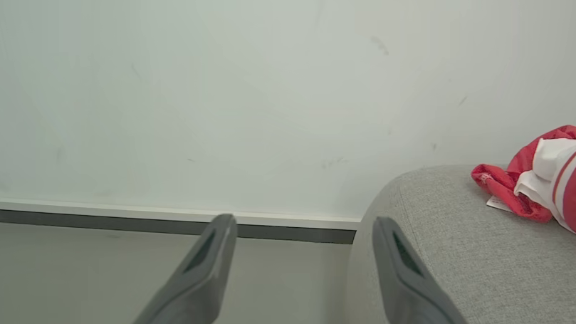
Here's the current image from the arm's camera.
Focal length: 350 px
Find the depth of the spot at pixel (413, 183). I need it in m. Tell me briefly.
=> 0.404 m.
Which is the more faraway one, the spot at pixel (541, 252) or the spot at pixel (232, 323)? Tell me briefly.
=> Looks like the spot at pixel (232, 323).
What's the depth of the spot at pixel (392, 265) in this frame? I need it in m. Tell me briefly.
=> Looks like 0.083 m.
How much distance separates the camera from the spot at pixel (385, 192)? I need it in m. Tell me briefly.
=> Roughly 0.436 m from the viewpoint.
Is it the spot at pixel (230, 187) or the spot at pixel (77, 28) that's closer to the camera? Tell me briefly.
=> The spot at pixel (77, 28), I think.
